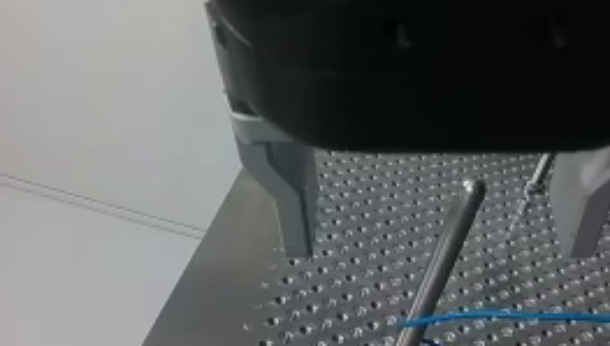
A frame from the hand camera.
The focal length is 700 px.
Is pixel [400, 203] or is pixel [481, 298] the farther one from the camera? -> Pixel [400, 203]
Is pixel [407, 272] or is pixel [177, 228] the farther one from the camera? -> Pixel [177, 228]
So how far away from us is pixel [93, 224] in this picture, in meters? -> About 1.51 m
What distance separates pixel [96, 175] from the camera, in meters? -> About 1.50 m
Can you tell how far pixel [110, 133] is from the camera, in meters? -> About 1.44 m
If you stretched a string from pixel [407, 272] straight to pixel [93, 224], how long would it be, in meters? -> About 1.13 m
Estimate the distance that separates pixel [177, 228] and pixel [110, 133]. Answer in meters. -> About 0.24 m
